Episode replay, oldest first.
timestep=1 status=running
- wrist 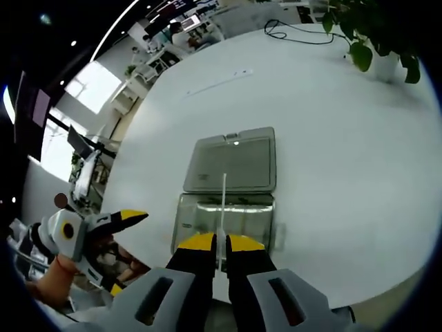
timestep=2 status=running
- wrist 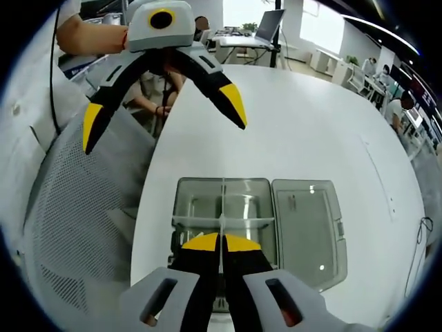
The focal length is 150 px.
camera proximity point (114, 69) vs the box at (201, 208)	point (114, 69)
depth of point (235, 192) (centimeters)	20.1
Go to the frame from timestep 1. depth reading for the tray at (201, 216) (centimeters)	26.6
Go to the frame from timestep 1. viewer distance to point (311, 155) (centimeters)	21.5
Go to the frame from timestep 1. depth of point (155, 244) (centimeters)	29.5
